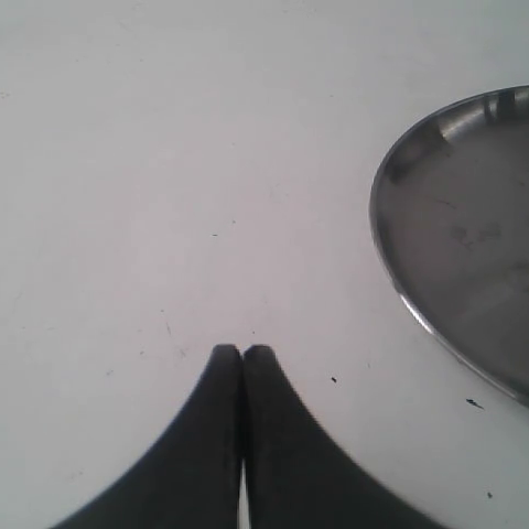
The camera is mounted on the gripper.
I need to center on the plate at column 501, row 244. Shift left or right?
From the hand's current position, the plate at column 501, row 244 is to the right.
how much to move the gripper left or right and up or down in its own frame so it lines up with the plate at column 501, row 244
To center the plate at column 501, row 244 on the tool axis, the gripper moves 5.5 inches right and 1.2 inches down.
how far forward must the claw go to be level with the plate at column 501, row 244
The gripper's remaining advance to be level with the plate at column 501, row 244 is 6.6 inches.
